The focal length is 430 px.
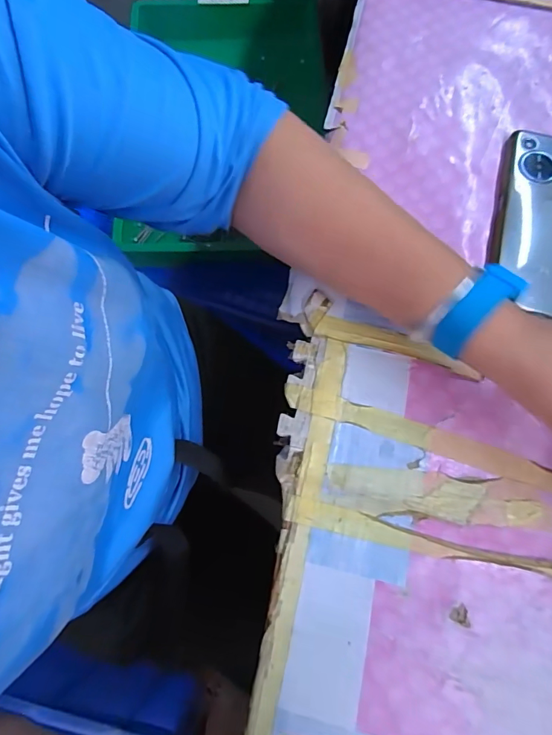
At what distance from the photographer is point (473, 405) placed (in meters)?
0.317

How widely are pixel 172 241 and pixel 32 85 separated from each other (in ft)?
1.687

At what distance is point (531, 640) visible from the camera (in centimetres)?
29.7

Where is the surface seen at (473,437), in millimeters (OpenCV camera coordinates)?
(140, 47, 313)

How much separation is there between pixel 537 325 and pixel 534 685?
226 millimetres

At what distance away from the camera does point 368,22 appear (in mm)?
389

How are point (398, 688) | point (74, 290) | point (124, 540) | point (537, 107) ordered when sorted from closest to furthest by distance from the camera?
point (74, 290)
point (398, 688)
point (124, 540)
point (537, 107)

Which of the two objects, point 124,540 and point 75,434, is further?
point 124,540

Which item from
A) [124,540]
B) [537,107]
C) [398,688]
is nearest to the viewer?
[398,688]

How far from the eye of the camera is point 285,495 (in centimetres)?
31.8

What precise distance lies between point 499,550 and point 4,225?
35.2 centimetres

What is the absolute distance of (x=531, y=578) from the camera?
0.304 m

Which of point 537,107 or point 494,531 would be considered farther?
point 537,107

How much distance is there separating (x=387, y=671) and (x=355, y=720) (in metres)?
0.033

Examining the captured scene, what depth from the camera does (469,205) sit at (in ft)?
1.146

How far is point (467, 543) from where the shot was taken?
308mm

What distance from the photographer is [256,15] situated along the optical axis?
0.798 meters

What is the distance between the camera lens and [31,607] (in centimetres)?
24.5

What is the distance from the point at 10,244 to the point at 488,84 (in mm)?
420

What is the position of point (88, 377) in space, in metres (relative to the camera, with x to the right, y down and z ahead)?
(-0.107, 0.003, 0.245)

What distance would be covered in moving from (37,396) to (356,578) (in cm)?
23.2

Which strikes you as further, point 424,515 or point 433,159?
point 433,159

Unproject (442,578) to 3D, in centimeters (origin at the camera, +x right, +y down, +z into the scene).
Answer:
(11.2, 13.8, 30.6)
